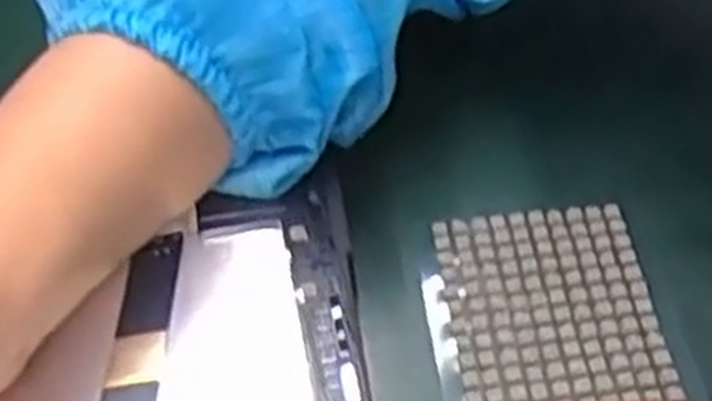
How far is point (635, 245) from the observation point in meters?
0.317

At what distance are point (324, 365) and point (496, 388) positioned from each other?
0.051 meters

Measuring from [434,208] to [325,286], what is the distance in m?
0.059

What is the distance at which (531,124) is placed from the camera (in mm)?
348

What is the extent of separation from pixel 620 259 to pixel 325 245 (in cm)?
8.9

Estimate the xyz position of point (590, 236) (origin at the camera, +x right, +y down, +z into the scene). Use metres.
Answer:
(0.071, 0.011, 0.314)

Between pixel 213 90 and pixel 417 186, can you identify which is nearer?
pixel 213 90

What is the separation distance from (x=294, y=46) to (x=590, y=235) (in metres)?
0.113

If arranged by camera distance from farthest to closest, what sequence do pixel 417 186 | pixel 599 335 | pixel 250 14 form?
pixel 417 186
pixel 599 335
pixel 250 14

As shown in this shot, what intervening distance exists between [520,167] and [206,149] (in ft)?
0.363

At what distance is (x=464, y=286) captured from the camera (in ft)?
0.991

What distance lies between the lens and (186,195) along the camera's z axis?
11.05 inches

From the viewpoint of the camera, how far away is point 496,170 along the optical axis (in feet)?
1.099

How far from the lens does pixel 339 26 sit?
0.918 feet

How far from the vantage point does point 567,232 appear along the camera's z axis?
1.035 feet

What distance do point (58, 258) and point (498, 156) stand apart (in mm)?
153

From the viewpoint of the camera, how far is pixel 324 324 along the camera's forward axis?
269 mm

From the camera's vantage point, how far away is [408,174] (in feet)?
1.083

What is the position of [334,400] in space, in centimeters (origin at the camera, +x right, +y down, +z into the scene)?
(-0.5, 4.9, 25.3)

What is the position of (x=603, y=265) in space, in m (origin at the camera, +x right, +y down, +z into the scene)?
(0.074, 0.019, 0.307)

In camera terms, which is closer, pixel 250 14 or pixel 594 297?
pixel 250 14

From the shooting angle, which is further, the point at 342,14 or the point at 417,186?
the point at 417,186

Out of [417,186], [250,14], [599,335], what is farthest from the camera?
[417,186]
